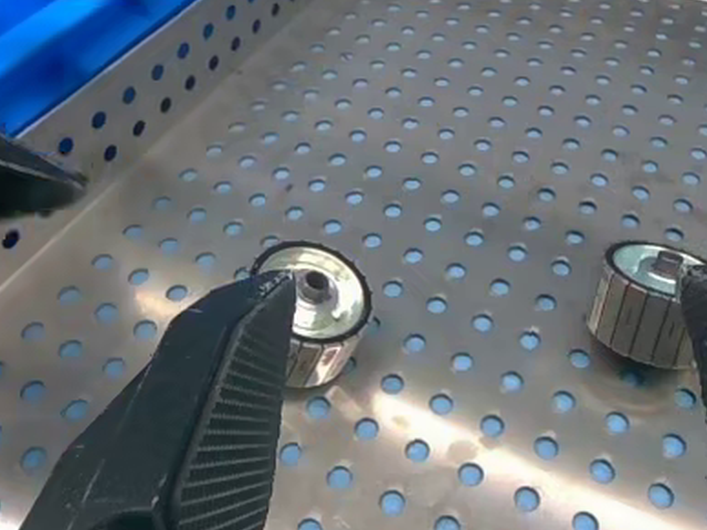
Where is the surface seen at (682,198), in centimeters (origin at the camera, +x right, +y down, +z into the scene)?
(12.9, -2.6, 27.2)

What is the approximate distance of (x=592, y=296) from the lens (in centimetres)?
24.4

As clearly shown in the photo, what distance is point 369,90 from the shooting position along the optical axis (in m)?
0.326

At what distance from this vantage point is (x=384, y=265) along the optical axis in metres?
0.258

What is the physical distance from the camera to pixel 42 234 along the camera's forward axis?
10.56 inches

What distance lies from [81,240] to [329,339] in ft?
0.380

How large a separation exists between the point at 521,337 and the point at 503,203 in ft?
0.204

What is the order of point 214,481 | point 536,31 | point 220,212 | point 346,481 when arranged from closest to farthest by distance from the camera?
point 214,481 < point 346,481 < point 220,212 < point 536,31

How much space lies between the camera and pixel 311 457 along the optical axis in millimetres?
212

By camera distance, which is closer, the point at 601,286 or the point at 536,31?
the point at 601,286

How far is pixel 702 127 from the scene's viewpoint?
299mm

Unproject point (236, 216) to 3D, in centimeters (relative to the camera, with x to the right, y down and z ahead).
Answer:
(-4.4, -1.9, 27.9)

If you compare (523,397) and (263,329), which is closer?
(263,329)

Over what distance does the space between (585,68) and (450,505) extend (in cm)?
22.1

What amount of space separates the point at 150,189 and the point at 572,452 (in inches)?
7.29

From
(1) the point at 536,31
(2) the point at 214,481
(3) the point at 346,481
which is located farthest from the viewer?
(1) the point at 536,31

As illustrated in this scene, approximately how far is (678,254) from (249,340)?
172 mm

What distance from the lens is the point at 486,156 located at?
0.294 metres

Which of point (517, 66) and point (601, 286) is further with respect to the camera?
point (517, 66)

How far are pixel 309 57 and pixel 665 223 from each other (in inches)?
7.19

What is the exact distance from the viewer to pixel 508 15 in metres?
0.362

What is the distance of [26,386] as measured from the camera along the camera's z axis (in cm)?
23.4

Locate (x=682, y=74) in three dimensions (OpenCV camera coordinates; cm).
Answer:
(15.5, -9.0, 32.3)
